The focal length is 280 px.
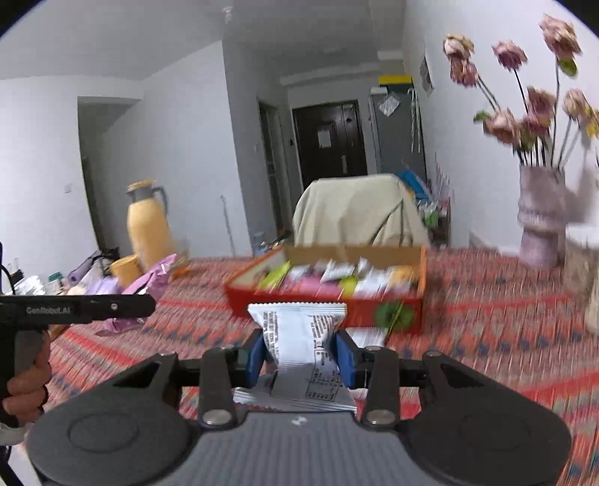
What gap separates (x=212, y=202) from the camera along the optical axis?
2974 mm

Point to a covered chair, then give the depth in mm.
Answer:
[356, 213], 1225 mm

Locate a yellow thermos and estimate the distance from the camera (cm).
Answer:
[148, 228], 77.1 cm

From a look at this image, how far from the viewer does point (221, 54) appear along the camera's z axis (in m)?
2.272

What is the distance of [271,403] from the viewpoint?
11.4 centimetres

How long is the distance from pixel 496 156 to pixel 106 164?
4494 millimetres

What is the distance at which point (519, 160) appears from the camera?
0.687 meters

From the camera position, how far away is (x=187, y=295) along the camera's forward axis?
0.618 metres

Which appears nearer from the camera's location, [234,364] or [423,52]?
[234,364]

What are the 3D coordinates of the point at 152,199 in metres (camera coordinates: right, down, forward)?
(-0.476, -0.227, 0.787)

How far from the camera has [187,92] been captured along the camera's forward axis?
2.527 meters

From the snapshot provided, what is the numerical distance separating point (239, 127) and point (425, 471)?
3.232 metres

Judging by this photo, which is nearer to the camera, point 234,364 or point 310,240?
point 234,364

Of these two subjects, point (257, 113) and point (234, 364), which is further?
point (257, 113)

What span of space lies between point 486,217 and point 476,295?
93.1cm

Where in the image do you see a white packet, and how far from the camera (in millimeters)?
(369,337), 366 millimeters

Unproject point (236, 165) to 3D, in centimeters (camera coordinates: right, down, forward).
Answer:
(-68.5, -110.5, 274.8)

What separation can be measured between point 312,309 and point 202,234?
3280 mm

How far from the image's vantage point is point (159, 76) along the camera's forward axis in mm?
2506

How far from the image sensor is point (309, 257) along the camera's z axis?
62.7 cm
